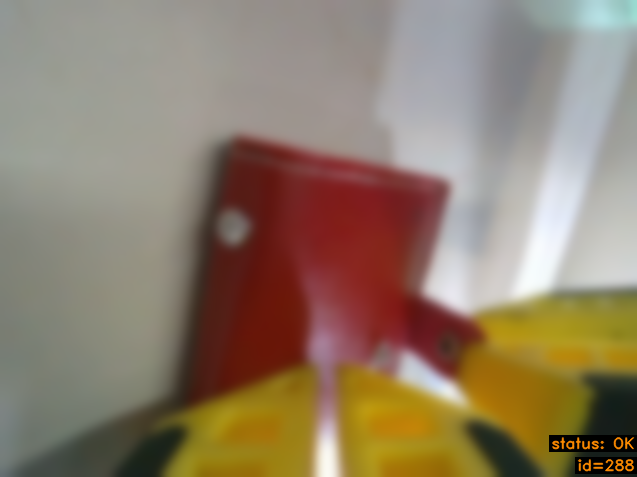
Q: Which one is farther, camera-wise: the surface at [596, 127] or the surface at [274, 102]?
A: the surface at [596, 127]
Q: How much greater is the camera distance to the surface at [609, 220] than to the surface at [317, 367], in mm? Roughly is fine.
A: 465 mm
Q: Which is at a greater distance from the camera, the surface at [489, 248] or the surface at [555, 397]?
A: the surface at [489, 248]
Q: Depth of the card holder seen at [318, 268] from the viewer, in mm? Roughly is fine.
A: 84 mm
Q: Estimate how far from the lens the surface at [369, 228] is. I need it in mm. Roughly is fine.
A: 94 mm
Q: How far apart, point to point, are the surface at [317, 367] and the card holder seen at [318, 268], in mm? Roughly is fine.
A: 22 mm
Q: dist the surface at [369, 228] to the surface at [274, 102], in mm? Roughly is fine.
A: 36 mm
